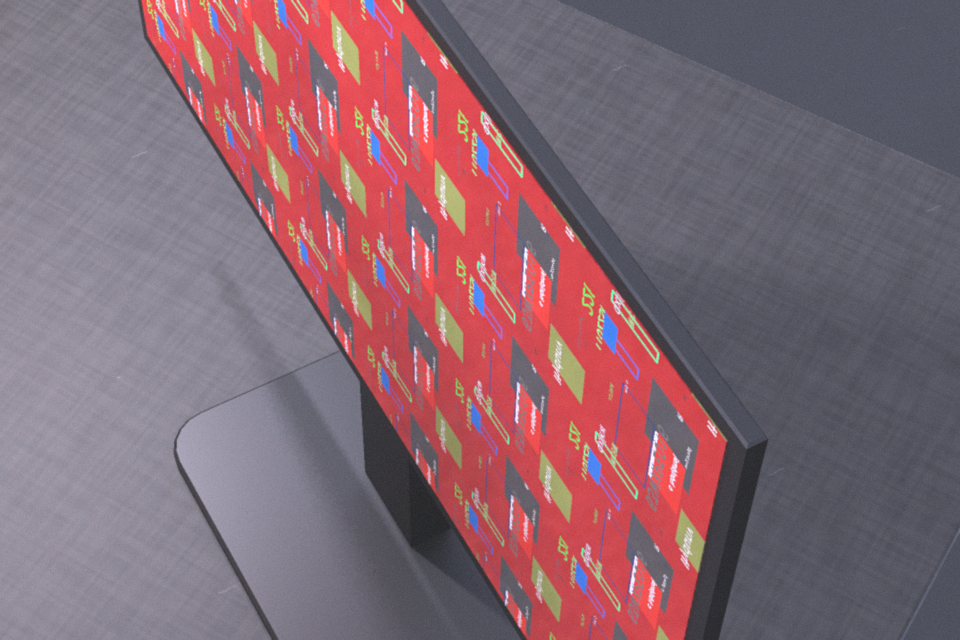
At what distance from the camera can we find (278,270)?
1255 millimetres

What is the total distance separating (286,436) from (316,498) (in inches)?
1.77

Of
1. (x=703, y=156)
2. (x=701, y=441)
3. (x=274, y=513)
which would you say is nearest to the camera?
(x=701, y=441)

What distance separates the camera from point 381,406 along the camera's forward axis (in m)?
1.021

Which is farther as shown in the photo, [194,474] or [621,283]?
[194,474]

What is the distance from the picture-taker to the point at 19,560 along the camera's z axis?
3.734ft

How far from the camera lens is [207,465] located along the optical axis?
1.163 metres

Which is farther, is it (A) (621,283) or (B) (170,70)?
(B) (170,70)

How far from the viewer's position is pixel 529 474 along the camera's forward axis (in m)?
0.841

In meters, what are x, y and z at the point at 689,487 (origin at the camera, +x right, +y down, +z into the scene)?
(0.070, 0.056, 0.683)

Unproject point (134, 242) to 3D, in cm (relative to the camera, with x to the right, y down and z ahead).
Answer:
(-21.3, -4.8, 126.6)

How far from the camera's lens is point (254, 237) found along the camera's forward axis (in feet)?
4.164

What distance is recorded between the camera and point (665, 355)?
2.151 feet

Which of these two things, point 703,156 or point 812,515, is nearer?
point 812,515

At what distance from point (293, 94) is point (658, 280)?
0.385 metres

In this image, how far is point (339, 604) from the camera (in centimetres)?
111.4

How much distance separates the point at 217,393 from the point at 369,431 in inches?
5.21

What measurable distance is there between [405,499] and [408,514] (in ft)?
0.039

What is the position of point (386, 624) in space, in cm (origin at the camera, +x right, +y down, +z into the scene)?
(-5.0, 16.4, 110.8)

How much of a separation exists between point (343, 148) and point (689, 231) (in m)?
0.428

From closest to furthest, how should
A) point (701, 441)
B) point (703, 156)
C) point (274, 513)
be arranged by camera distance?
point (701, 441)
point (274, 513)
point (703, 156)

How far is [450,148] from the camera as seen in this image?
0.763 m

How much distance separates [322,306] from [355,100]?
0.718 feet
